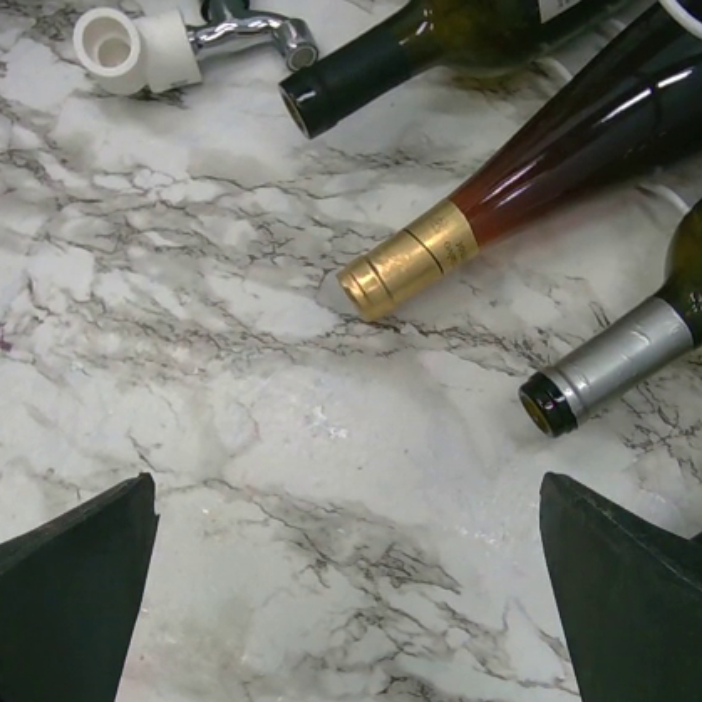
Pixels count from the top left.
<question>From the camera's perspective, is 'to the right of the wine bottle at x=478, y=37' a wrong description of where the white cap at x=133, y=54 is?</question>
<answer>yes</answer>
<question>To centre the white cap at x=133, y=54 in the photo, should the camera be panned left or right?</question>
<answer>left</answer>
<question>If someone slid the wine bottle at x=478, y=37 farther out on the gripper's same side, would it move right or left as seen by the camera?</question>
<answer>right</answer>
